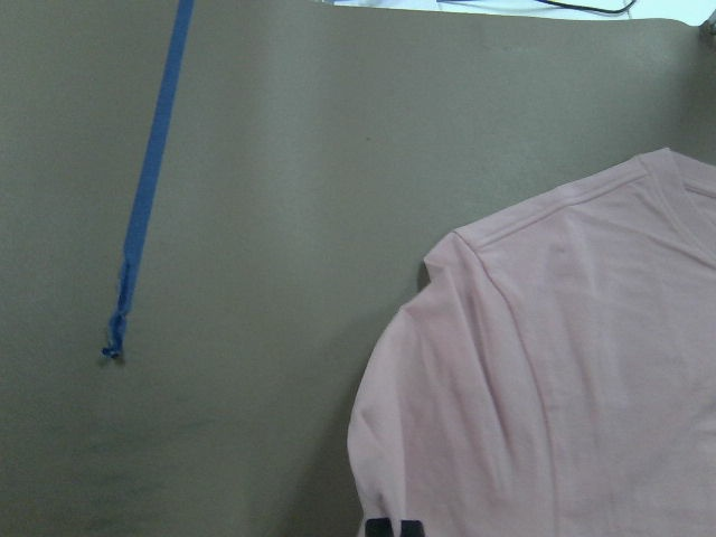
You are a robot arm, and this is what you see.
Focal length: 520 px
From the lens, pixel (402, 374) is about 24.5 cm away.
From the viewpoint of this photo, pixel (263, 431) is 23.1 cm away.
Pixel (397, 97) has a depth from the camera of 32.5 cm.
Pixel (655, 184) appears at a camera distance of 30.8 cm.
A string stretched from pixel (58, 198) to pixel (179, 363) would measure 11.6 cm.
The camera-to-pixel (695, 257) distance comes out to 28.8 cm.
